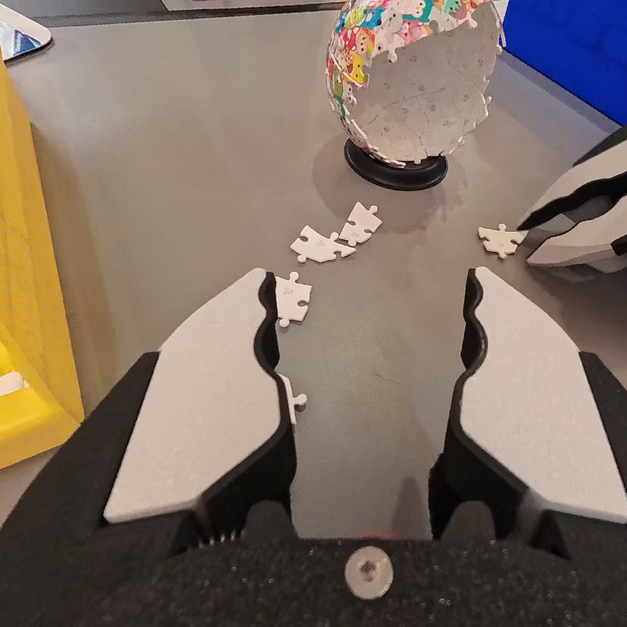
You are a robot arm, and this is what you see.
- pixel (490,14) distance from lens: 0.231m
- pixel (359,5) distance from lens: 0.234m
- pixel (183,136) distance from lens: 0.334m
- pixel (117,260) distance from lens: 0.261m
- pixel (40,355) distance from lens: 0.159m
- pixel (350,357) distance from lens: 0.226m
